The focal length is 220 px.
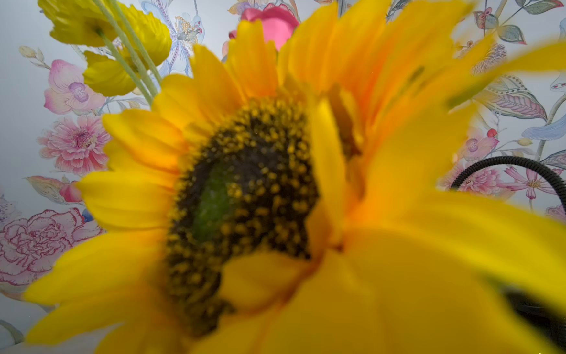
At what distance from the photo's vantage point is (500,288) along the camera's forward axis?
4.7cm

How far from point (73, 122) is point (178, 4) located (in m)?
0.314

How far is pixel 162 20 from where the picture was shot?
464 mm

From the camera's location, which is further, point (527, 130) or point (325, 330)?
point (527, 130)

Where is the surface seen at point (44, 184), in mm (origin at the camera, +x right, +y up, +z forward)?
(-426, -12, 397)

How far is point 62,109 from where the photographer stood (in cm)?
39.2

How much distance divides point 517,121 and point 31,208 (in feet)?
3.333

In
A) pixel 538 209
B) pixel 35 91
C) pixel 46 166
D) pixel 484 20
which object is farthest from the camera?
pixel 484 20

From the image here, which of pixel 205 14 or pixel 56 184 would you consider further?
pixel 205 14

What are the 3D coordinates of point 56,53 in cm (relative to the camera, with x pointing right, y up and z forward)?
(-38.8, 19.9, 37.4)

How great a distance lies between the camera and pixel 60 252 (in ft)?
1.414

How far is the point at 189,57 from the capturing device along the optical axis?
1.682 ft

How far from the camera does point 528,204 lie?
0.492 metres

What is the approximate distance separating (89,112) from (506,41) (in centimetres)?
92.4

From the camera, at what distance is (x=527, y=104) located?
48.1 centimetres

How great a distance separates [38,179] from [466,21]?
100.2cm

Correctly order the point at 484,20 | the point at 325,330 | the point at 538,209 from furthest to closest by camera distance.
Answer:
the point at 484,20
the point at 538,209
the point at 325,330

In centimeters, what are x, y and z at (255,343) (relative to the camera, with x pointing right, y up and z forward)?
(-0.7, -4.3, 6.2)

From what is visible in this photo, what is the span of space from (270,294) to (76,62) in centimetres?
53.7

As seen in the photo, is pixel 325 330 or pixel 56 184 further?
pixel 56 184

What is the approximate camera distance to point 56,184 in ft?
1.340

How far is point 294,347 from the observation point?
0.056 m

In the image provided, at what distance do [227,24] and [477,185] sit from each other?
30.00 inches
